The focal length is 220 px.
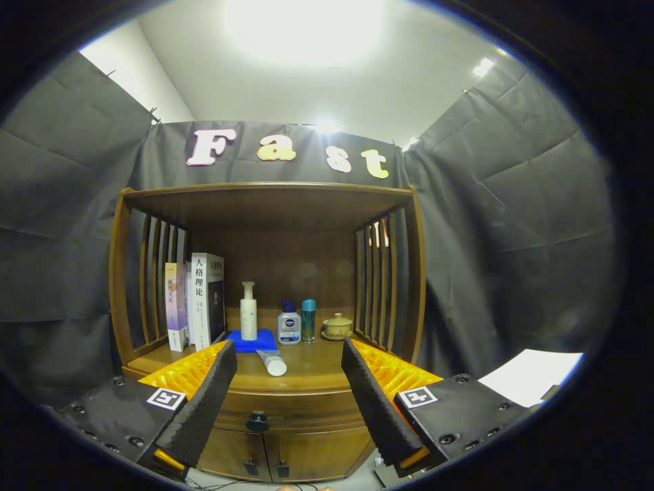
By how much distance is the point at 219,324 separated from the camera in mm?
490

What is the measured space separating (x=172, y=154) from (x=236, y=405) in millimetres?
1523

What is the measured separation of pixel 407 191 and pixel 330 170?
118.3cm

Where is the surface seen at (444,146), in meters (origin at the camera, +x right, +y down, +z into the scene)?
(0.816, -0.750, 1.205)

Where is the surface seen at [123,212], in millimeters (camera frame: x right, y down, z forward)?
(-367, -78, 279)

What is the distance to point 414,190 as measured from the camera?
39.0 cm

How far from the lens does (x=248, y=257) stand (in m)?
0.630

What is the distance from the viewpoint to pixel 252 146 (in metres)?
1.336

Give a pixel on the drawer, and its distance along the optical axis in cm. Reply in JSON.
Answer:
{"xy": [287, 409], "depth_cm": 26.4}

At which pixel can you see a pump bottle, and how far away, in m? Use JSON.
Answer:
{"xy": [248, 313], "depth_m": 0.502}

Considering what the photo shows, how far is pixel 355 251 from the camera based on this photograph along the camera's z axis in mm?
689

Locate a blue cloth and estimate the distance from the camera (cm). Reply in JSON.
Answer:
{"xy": [260, 343], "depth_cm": 45.8}

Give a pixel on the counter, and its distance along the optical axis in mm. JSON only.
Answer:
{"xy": [315, 372], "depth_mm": 363}

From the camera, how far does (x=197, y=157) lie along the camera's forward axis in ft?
3.836

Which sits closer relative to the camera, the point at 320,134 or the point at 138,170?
the point at 138,170

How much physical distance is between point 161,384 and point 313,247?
2.039 ft

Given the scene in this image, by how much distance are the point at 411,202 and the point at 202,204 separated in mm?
401

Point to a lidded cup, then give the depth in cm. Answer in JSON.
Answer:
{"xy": [336, 326], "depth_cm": 55.4}

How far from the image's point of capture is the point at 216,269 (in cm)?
48.8

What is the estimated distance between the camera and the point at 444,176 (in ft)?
3.975

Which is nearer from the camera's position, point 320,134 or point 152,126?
point 152,126

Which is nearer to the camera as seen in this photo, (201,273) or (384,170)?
(201,273)
